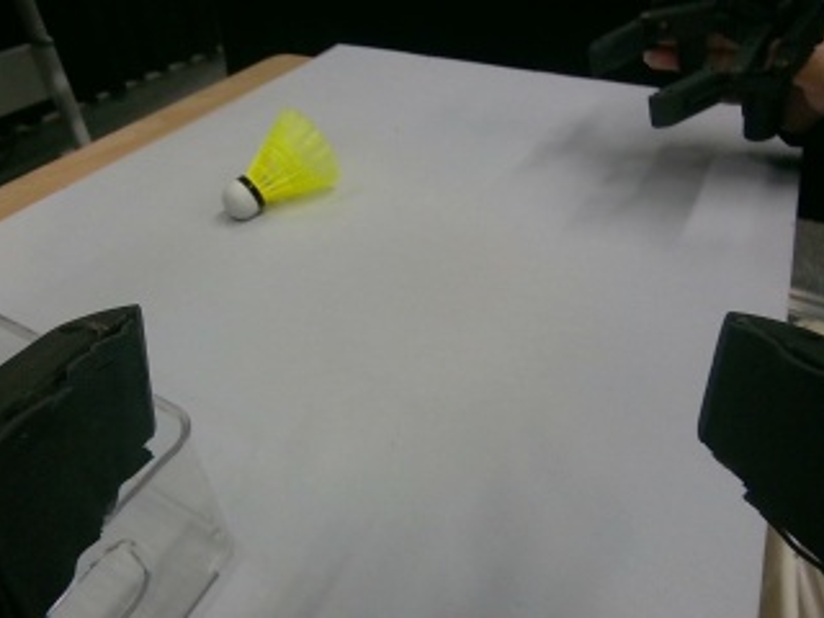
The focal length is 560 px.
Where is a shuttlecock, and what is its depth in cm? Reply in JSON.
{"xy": [276, 166], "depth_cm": 39.0}
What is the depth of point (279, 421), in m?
0.262
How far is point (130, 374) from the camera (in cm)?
8.5
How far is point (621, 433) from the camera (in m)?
0.252
